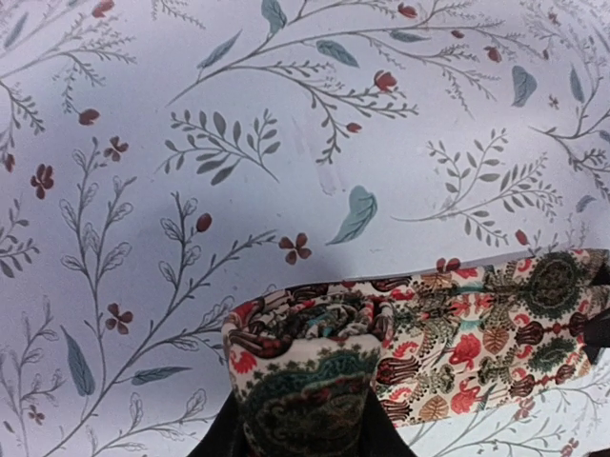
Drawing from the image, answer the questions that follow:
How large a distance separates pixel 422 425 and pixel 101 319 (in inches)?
6.06

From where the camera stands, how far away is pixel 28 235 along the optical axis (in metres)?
0.121

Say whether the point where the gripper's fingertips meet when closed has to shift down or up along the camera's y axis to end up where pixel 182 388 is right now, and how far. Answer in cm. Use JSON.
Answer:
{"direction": "down", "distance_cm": 1.9}

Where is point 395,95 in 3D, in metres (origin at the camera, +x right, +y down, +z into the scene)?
(0.043, -0.060, 0.140)

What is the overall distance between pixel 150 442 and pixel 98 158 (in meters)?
0.134

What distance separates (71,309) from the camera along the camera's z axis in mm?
120

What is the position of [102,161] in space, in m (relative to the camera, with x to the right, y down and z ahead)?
(-0.091, -0.029, 0.128)

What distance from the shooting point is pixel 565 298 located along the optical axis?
0.408ft

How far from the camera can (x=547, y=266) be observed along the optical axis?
129 mm

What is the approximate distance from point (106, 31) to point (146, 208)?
107 millimetres

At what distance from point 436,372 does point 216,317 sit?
0.311 ft

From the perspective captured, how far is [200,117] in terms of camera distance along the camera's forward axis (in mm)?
132

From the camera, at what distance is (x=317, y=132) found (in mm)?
135

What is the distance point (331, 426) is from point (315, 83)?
0.432 feet

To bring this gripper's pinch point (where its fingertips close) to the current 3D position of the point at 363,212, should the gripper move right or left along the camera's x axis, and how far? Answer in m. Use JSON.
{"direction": "right", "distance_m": 0.025}

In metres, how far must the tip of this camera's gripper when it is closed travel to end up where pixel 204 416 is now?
0.059

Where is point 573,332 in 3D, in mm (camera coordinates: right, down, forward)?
(140, 56, 121)

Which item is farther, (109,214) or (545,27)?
(545,27)

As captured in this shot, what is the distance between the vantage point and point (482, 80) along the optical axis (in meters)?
0.145

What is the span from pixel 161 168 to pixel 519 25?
23.2cm

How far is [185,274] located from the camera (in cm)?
12.6

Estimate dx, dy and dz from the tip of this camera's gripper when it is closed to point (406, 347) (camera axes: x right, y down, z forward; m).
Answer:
(0.041, -0.002, 0.026)

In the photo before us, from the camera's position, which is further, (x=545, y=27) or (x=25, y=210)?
(x=545, y=27)

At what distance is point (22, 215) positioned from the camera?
122mm

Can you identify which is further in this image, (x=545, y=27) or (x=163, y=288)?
(x=545, y=27)
